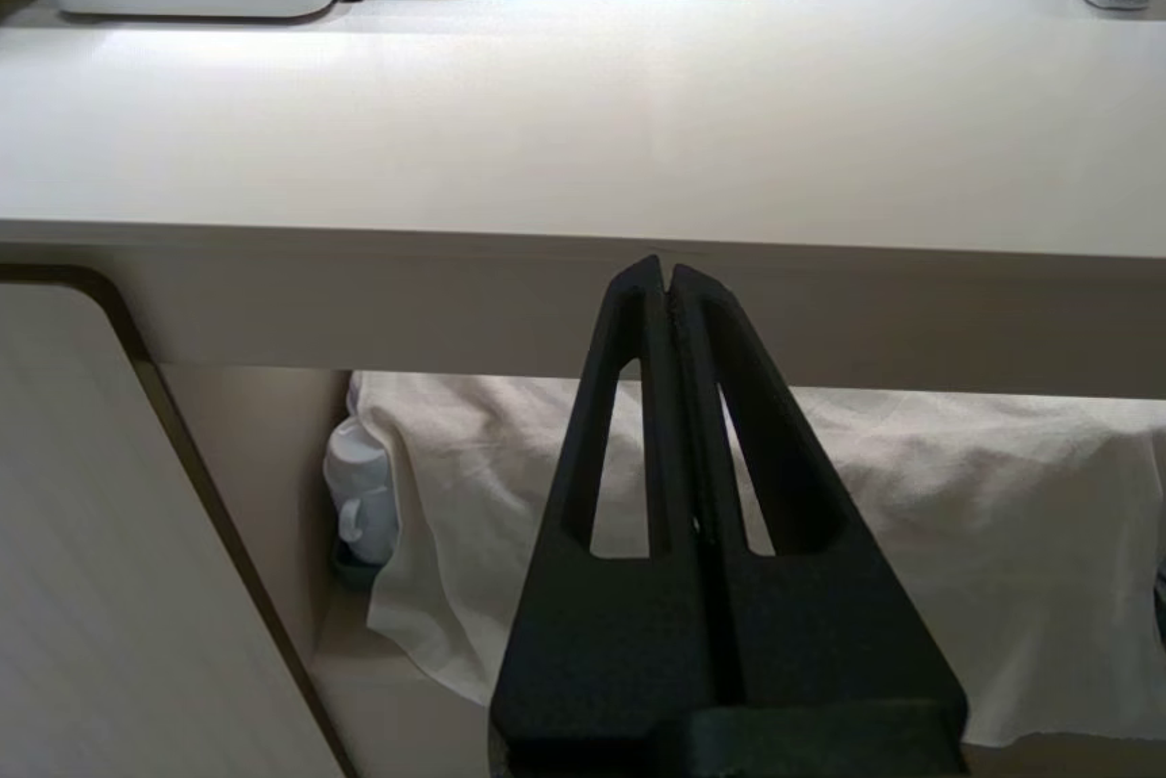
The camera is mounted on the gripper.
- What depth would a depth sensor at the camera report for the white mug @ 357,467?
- 71.7cm.
